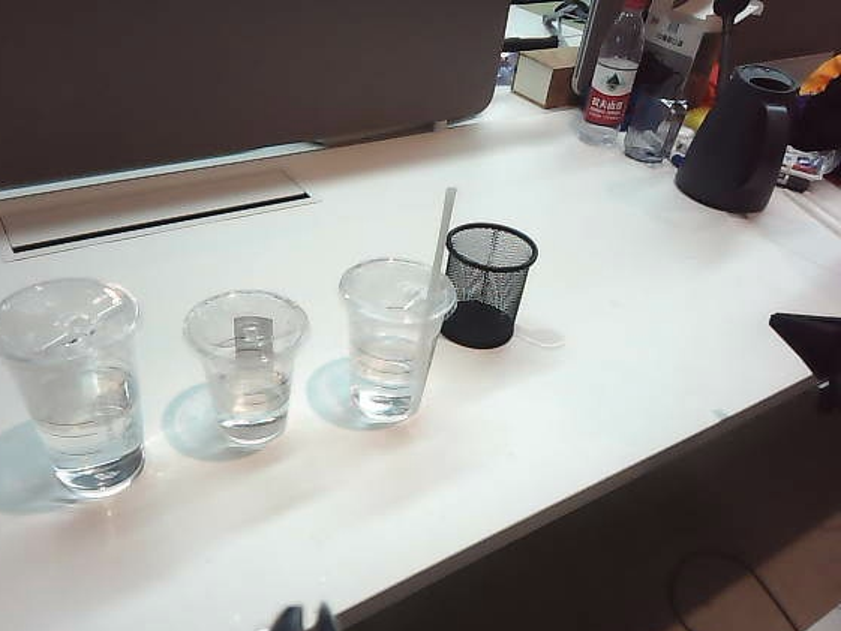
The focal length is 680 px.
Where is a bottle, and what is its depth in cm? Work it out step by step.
Location: (619, 56)
Edges: (596, 65), (634, 76)
Apparent span = √((634 − 596)² + (76 − 65)²) = 40 px
True span ≈ 6.1 cm
Distance from the camera = focal length × true span ÷ apparent span = 680 × 6.1 ÷ 40 = 103.7 cm
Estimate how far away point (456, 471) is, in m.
0.571
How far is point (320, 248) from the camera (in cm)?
83.7
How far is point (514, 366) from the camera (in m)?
0.686
